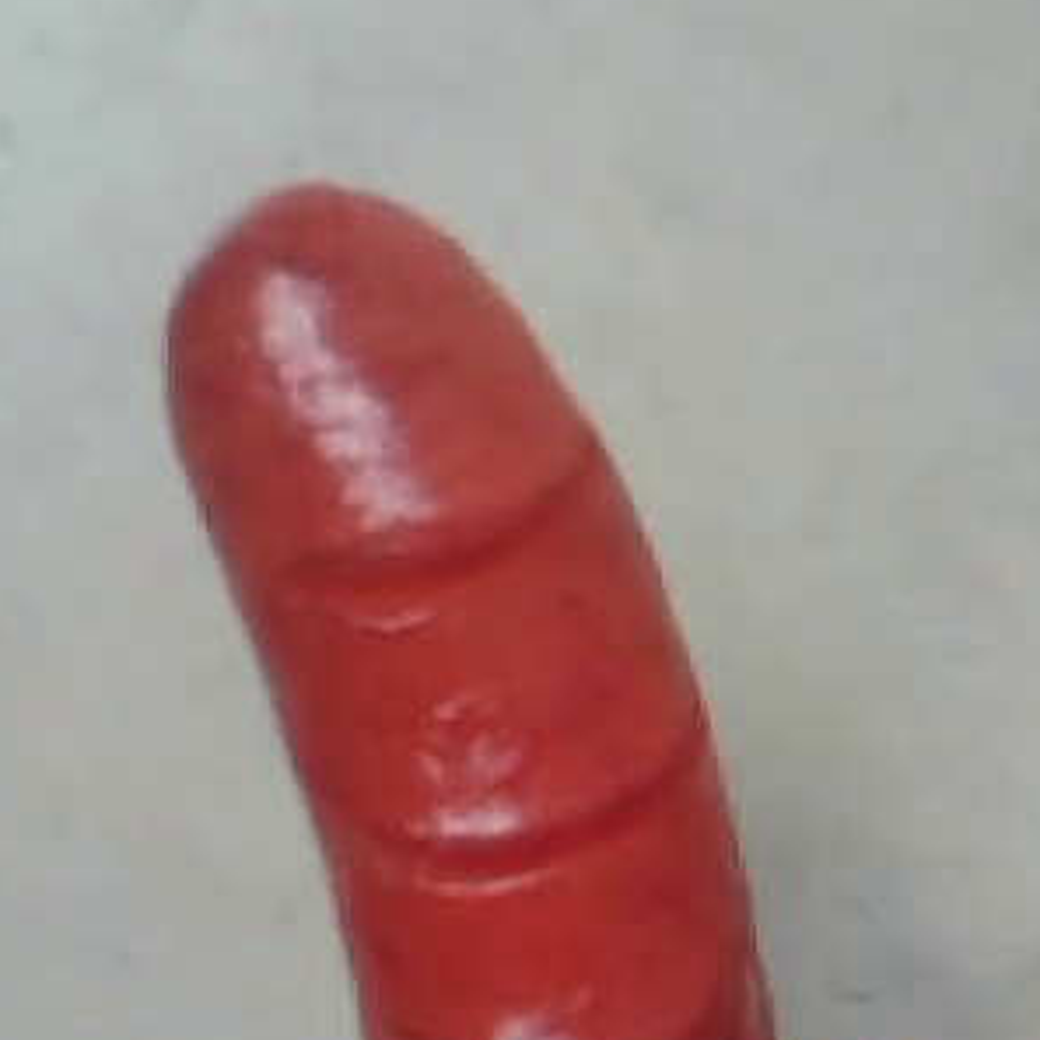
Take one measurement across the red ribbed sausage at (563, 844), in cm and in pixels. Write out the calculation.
Real size: about 2.4 cm
Edge pixels: (340, 899), (728, 804)
Size in pixels = sqrt((728 - 340)^2 + (899 - 804)^2) = 399 px
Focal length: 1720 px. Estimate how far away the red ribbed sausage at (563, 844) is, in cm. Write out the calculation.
Depth = focal length * real size / size in pixels = 1720 * 2.4 / 399 = 10.3 cm
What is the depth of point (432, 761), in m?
0.100
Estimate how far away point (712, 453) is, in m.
0.203
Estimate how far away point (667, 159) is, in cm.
20.0
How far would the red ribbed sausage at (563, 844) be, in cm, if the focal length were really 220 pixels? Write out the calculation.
Depth = focal length * real size / size in pixels = 220 * 2.4 / 399 = 1.3 cm
